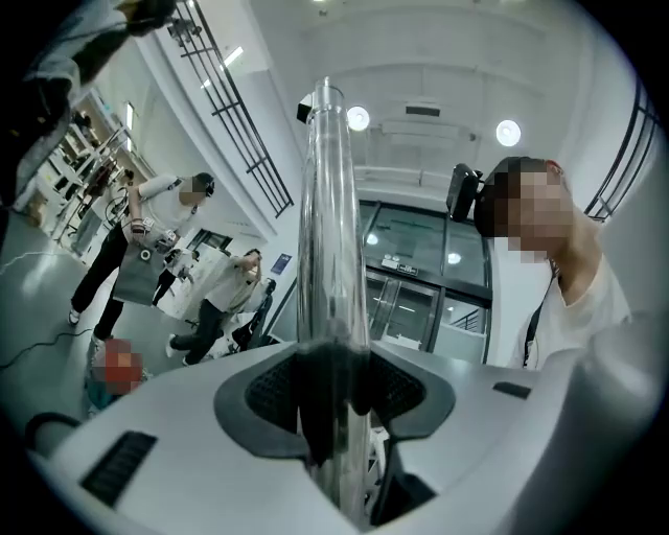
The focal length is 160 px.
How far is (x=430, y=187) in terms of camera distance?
331.8cm

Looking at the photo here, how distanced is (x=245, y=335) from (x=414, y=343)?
279.2 cm

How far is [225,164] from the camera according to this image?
89.25 inches

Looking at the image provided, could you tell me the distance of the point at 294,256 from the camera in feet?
11.070

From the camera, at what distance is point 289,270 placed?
3.214 meters

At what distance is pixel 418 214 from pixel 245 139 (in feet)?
14.406

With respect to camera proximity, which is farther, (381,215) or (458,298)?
(381,215)

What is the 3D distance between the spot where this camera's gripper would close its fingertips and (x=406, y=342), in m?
2.722

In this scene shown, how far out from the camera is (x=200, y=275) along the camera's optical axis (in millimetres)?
3147

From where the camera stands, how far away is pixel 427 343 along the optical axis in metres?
2.153

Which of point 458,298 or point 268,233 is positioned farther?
point 268,233

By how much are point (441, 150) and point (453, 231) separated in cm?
193.8

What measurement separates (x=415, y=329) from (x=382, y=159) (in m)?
4.110

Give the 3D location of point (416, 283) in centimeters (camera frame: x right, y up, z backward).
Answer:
(151.6, -34.1, -269.4)

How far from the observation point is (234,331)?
88.47 inches

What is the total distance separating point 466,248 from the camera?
289.5 centimetres

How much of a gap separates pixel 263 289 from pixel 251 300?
0.291 m

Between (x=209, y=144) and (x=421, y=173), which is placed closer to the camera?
(x=209, y=144)

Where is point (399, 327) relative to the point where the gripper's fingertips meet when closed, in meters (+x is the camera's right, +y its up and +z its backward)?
(1.088, -0.988, -2.305)

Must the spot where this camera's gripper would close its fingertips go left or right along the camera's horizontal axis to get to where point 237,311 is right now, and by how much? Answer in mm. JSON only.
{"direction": "left", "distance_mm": 1688}

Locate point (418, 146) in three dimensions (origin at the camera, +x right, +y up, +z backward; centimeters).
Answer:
(200.9, 281.7, -295.8)

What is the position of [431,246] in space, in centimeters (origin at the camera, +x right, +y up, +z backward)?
(216.0, 42.6, -317.4)

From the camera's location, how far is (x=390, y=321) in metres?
2.509

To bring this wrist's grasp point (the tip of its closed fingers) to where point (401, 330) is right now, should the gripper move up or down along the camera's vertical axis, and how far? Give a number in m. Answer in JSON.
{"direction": "down", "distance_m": 1.032}

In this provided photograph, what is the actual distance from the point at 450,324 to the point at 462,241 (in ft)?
6.443
